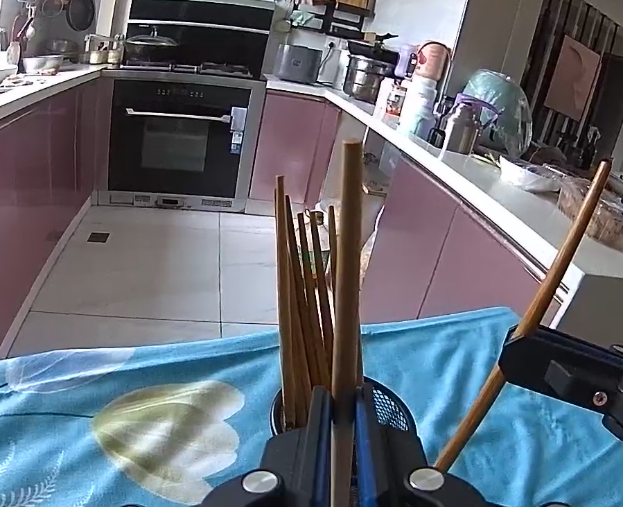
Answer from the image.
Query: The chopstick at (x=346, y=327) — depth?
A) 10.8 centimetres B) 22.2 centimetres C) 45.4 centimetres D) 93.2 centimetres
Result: A
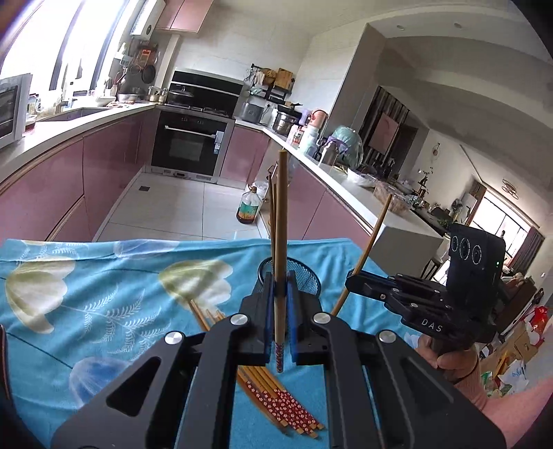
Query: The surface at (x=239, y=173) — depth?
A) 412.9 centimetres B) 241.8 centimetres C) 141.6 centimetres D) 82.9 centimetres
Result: B
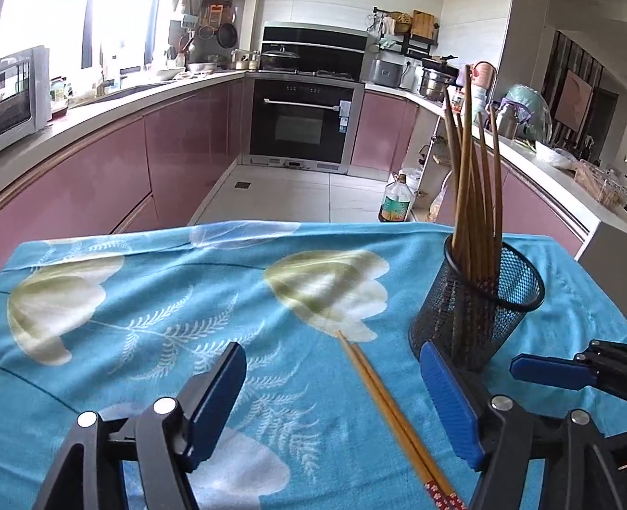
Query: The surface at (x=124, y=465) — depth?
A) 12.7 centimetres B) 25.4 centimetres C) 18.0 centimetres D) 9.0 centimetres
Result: A
